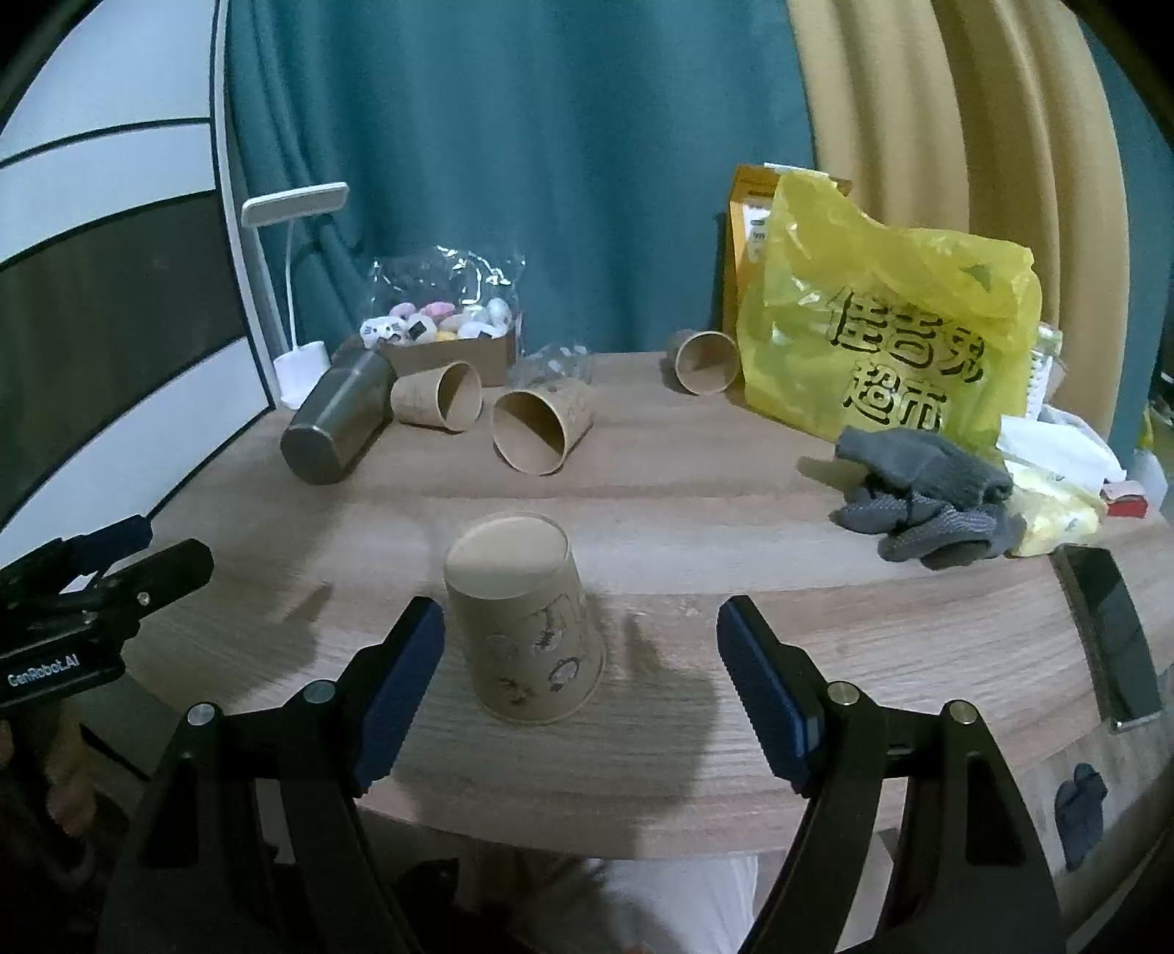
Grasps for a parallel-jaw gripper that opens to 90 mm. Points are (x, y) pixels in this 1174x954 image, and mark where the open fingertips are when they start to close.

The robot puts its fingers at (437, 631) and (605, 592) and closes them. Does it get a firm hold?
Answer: Yes

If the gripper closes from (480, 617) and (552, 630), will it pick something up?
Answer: No

